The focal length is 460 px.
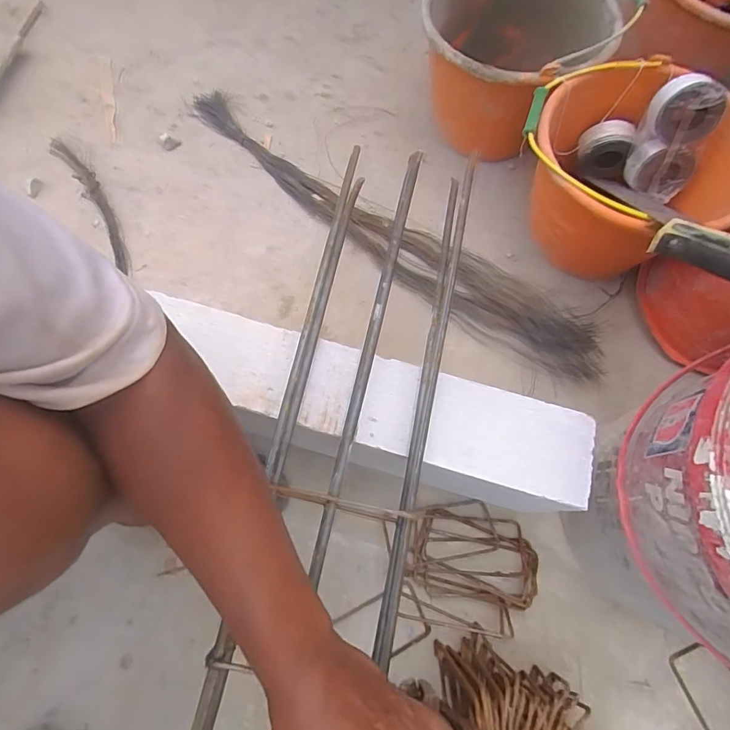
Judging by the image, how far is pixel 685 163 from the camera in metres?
0.698

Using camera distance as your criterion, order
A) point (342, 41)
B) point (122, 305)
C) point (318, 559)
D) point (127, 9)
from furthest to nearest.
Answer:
point (127, 9) → point (342, 41) → point (318, 559) → point (122, 305)

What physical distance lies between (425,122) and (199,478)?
88.2cm

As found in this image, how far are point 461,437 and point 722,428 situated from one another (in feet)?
0.734

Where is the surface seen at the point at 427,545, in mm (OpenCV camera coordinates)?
(88, 255, 668)

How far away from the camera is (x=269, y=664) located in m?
0.284

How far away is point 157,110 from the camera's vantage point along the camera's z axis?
0.940 meters

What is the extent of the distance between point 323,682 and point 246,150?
895 mm

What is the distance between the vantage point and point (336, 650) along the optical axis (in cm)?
30.5

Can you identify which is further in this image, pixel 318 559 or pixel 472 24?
pixel 472 24

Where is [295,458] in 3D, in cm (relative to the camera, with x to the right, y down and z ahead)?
(-10.6, 13.9, 70.2)

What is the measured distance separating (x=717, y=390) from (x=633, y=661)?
45.3cm

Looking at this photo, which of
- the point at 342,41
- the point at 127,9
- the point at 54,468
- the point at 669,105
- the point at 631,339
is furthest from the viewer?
the point at 127,9

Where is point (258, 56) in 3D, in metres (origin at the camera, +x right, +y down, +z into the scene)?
(-0.245, -0.712, 1.004)

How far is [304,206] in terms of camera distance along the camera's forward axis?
2.737 feet

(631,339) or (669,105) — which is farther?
(631,339)

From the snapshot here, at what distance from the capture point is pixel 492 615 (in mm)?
630

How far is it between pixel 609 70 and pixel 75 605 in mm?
1068

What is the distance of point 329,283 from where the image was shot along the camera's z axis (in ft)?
1.801

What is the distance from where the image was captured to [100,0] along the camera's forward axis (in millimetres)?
1163

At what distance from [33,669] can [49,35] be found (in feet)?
4.258

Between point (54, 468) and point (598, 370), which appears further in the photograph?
point (598, 370)

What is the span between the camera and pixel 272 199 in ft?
2.796
